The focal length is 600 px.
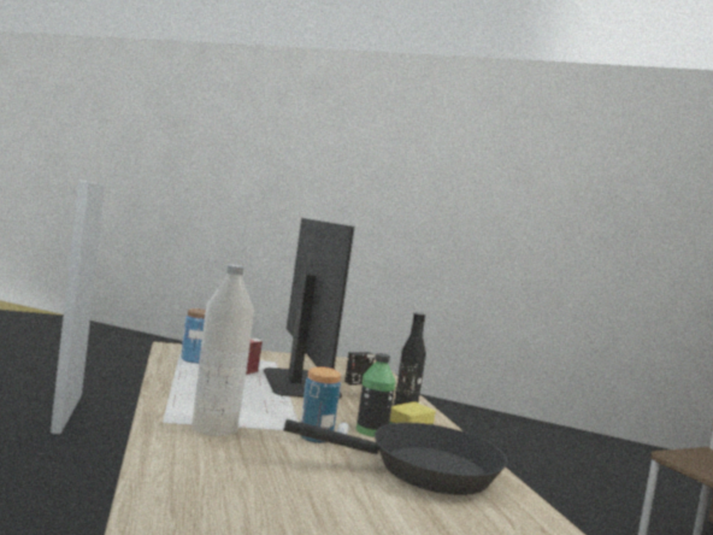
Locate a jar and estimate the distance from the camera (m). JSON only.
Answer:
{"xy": [320, 399], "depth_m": 1.120}

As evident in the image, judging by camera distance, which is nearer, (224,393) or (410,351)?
(224,393)

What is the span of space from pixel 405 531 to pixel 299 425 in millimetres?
258

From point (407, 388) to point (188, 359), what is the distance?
0.57 m

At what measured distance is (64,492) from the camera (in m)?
2.31

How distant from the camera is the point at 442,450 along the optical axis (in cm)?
118.0

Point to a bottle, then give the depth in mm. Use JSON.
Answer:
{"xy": [223, 357], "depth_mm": 1081}

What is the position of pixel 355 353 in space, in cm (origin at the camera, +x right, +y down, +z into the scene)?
(-0.2, 22.9, 157.4)

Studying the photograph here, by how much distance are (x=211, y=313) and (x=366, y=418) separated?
0.38 m

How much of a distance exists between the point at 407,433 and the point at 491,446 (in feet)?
0.53

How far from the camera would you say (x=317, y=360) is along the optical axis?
135.9cm

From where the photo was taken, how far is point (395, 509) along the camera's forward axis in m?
0.92

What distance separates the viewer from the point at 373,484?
0.99 metres

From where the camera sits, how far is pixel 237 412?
1.12 meters

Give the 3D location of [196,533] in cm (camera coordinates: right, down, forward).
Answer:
(-20.5, 34.3, 76.7)

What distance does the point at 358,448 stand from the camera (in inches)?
41.09

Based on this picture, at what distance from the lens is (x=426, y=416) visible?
1.31 meters

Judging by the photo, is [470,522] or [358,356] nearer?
[470,522]

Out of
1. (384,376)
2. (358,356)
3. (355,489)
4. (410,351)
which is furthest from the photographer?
(358,356)
